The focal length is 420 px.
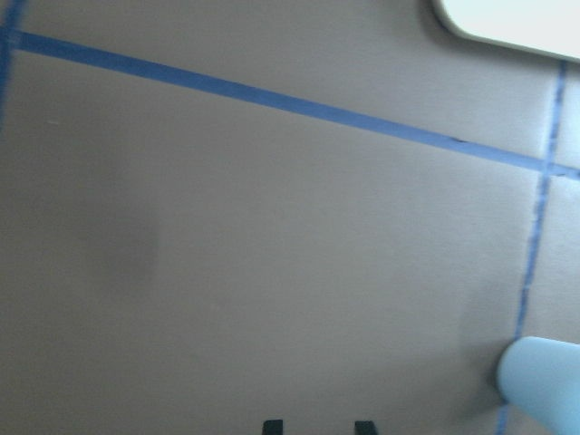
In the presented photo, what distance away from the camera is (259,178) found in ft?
0.923

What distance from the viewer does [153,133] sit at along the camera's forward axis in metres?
0.256

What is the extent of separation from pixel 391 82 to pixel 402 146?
4.8cm

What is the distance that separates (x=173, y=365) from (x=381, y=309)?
0.509 feet

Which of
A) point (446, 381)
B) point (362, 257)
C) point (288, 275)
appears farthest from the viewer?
point (446, 381)

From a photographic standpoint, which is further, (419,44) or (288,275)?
(419,44)

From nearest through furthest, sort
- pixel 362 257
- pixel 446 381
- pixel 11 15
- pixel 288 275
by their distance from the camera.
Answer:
pixel 11 15 < pixel 288 275 < pixel 362 257 < pixel 446 381

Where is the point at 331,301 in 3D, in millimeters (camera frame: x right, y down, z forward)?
(29, 59, 305)

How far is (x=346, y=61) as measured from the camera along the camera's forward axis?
0.984ft

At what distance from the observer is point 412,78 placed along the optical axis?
1.051 feet

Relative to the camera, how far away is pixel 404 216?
1.064ft

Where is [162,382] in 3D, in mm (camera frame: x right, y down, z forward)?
(-80, 102, 264)

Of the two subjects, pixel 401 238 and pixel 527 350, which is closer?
pixel 401 238

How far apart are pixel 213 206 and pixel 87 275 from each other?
3.32 inches

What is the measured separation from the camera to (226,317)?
0.277 meters

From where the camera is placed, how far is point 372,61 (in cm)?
30.7

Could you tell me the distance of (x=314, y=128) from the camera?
29.4 centimetres

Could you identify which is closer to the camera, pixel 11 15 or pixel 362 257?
pixel 11 15

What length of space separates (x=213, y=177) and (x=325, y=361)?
0.154 m

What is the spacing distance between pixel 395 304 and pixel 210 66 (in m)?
0.217

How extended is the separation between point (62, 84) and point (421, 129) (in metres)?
0.246

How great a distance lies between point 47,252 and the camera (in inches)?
9.39

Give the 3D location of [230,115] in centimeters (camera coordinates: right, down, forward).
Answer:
(-3.9, -6.7, 27.2)
